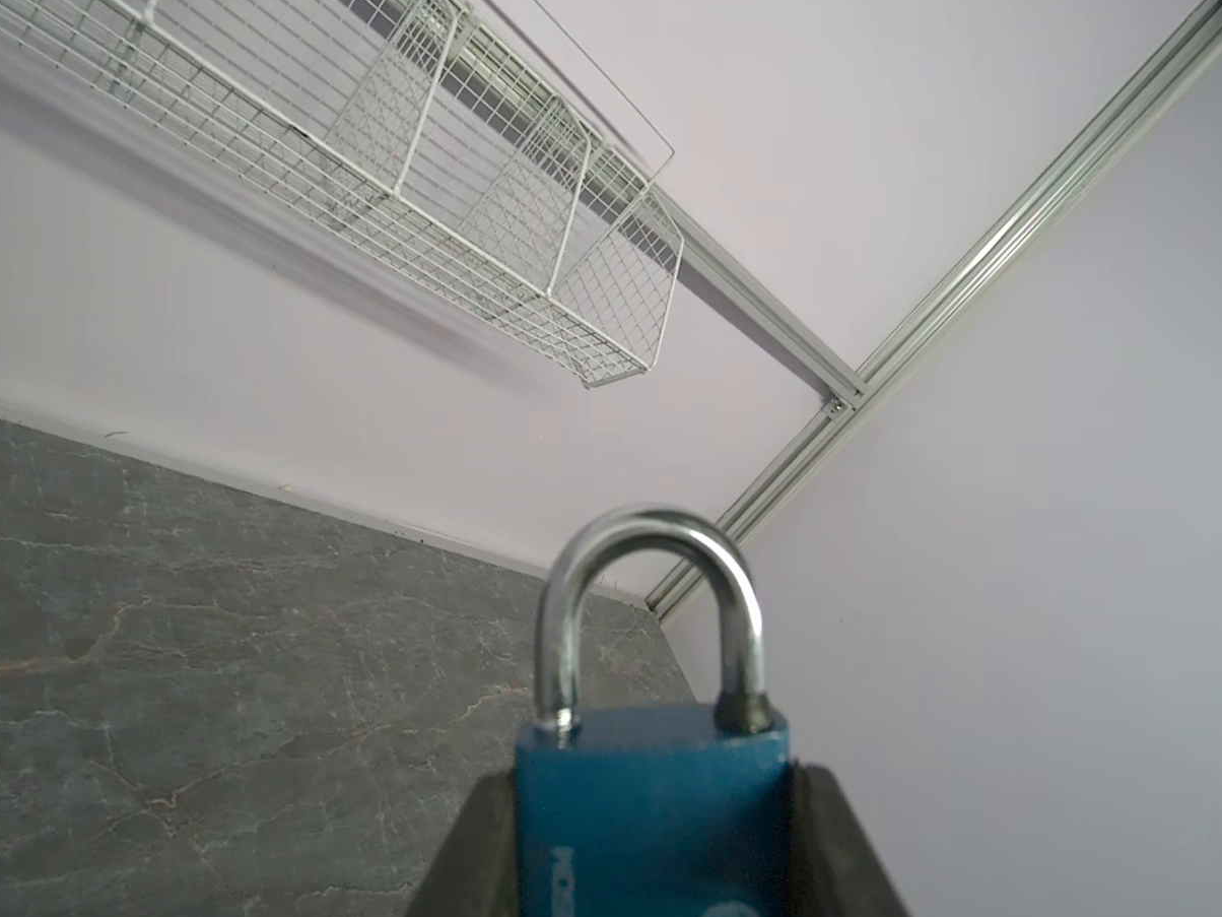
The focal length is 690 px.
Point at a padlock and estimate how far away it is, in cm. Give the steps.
Location: (650, 788)
Edge pixels: (514, 772), (790, 770)
Apparent size = sqrt((790 - 514)^2 + (772 - 770)^2) = 276 px
Real size ≈ 3.6 cm
Distance from the camera = focal length * real size / apparent size = 690 * 3.6 / 276 = 9.0 cm
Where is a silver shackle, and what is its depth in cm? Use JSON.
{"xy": [629, 530], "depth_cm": 9.5}
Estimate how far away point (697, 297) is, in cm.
71.0
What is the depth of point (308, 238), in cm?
52.2
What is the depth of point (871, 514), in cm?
84.3
